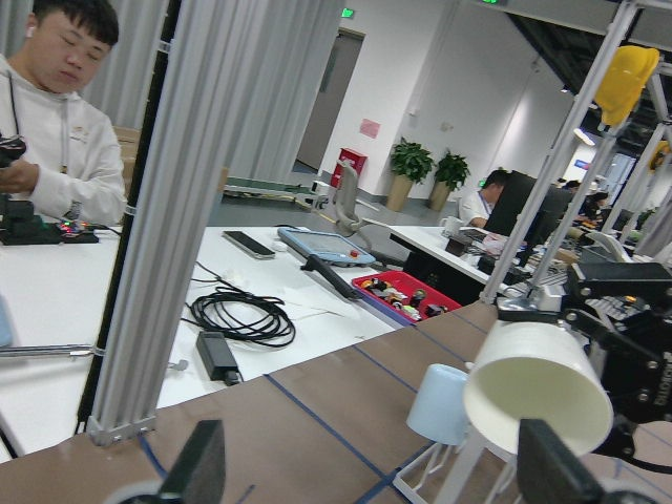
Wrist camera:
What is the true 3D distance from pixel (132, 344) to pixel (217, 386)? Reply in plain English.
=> 34.9 centimeters or so.
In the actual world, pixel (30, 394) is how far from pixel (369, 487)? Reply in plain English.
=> Around 46.2 centimeters, point to point.
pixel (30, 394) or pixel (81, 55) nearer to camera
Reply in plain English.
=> Pixel (30, 394) sits closer.
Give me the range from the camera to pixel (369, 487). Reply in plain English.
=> Roughly 61.5 centimeters from the viewpoint.
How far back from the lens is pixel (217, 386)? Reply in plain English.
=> Somewhere near 80.3 centimeters.
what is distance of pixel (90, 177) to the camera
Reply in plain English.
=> Pixel (90, 177) sits about 138.0 centimeters away.
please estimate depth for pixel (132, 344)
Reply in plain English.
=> I'd estimate 47.9 centimeters.
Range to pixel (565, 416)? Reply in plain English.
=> About 28.9 centimeters.
